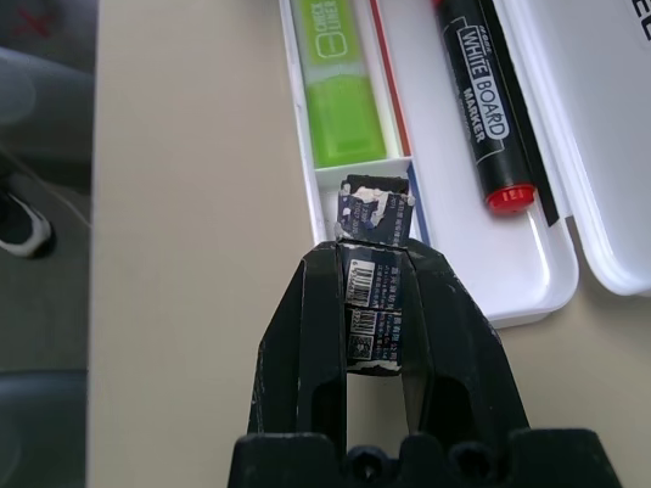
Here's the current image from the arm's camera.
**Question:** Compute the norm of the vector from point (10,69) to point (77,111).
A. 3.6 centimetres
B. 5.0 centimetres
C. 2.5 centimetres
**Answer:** B.

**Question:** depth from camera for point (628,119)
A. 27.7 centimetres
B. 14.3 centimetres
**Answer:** B.

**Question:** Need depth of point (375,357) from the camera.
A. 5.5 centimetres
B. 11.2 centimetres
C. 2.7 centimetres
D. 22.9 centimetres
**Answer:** B.

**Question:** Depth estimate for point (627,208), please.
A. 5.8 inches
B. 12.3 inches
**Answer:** A.

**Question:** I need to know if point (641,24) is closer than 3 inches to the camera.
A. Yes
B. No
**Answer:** B.

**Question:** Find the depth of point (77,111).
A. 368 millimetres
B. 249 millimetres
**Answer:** A.

